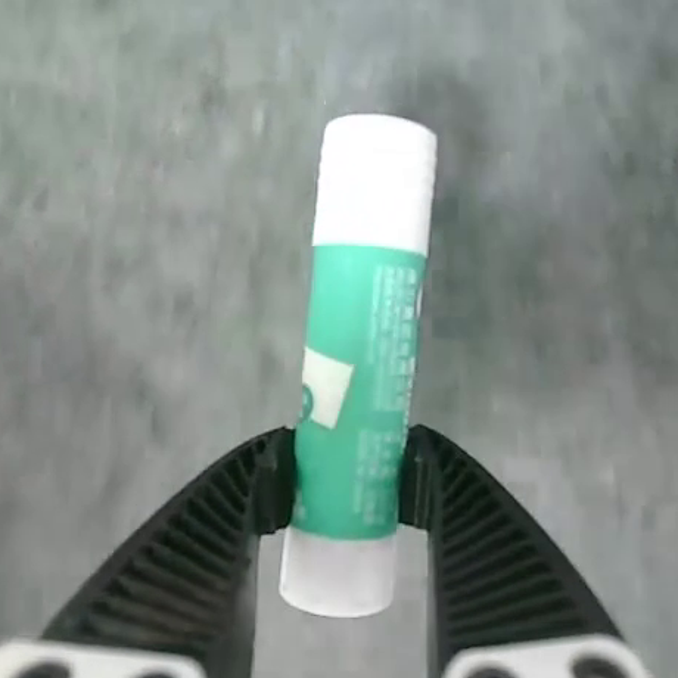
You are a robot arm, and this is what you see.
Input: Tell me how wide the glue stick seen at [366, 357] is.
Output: 2.0 cm
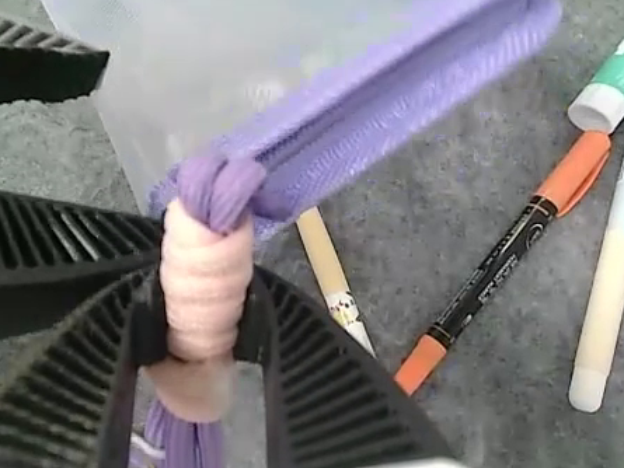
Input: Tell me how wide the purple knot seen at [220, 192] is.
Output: 1.4 cm
